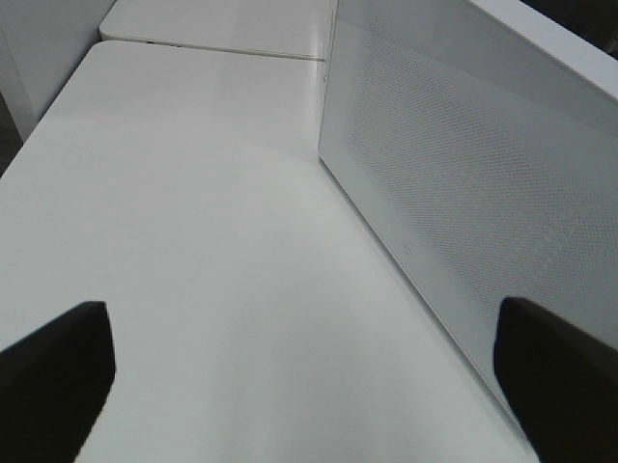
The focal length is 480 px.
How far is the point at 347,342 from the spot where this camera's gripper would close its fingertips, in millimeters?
283

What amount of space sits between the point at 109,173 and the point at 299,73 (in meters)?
0.292

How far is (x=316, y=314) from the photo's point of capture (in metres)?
0.406

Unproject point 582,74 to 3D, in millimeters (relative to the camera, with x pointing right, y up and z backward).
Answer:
(133, 66, -233)

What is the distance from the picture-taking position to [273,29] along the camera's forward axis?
2.419 feet

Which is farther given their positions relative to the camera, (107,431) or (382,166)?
(382,166)

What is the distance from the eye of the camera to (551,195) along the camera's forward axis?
271 mm

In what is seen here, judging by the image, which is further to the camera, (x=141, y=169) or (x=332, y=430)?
(x=141, y=169)

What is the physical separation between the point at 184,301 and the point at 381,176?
0.204m

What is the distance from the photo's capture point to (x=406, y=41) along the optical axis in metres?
0.349

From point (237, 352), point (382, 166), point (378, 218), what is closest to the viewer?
point (237, 352)

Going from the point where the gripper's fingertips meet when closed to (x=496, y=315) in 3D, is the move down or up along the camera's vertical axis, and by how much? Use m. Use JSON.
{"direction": "down", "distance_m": 0.044}

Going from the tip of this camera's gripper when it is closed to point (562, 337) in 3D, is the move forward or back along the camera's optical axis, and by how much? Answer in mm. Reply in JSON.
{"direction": "back", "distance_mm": 25}

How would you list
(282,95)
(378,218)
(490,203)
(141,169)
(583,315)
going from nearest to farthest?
(583,315) → (490,203) → (378,218) → (141,169) → (282,95)

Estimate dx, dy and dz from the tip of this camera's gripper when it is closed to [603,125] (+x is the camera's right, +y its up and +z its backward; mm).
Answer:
(142, 72, -110)

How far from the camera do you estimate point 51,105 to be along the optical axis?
571mm

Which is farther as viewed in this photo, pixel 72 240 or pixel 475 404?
pixel 72 240

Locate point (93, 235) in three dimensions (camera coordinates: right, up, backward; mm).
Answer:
(-199, -23, -445)

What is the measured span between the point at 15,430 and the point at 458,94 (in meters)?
0.299

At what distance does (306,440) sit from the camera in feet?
1.110

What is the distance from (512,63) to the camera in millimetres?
269

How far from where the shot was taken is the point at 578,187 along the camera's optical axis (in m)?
0.253

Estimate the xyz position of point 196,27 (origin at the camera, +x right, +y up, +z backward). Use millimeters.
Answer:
(-167, 277, -723)

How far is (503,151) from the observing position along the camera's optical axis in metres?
0.293

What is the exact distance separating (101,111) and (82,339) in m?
0.526

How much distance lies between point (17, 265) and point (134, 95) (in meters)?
0.265

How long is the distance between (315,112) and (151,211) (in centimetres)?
24.5
